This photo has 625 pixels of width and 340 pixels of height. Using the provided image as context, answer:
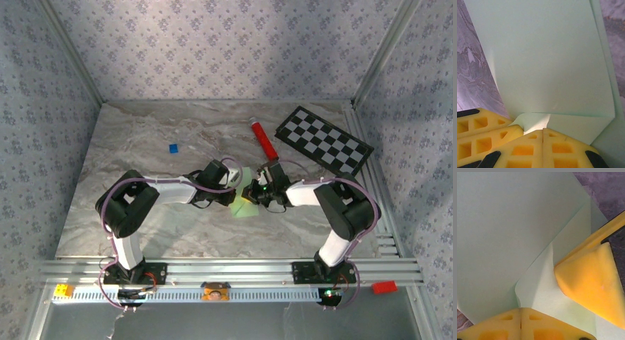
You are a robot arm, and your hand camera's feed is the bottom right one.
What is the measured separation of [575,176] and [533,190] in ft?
0.104

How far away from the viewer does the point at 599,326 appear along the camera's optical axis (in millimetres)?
120

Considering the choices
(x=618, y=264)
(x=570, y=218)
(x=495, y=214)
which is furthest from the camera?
(x=570, y=218)

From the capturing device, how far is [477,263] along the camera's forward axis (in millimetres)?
87

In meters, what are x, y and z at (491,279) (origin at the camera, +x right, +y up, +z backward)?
(-0.024, -0.011, -0.090)

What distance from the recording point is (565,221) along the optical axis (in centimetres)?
11.1

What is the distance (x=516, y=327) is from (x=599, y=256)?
40 mm

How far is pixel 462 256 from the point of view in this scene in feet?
0.276

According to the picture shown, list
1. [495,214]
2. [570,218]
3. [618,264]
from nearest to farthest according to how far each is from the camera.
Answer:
[618,264], [495,214], [570,218]

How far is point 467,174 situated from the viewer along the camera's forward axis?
86 millimetres

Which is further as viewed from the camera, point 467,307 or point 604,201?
point 604,201

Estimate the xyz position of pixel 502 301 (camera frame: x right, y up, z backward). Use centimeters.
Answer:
(-1.9, -2.2, -9.2)

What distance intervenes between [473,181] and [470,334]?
0.069 metres

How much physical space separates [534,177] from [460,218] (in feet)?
0.154

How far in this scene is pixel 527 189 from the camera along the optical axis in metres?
0.101

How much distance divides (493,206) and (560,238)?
0.042 metres

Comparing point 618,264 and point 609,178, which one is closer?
point 618,264

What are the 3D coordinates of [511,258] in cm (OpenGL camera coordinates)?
(-1.5, -0.1, -9.5)

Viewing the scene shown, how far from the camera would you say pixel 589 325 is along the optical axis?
4.58 inches

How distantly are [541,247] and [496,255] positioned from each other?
0.083 feet

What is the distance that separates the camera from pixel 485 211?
0.090m

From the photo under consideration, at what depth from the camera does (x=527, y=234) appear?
100mm
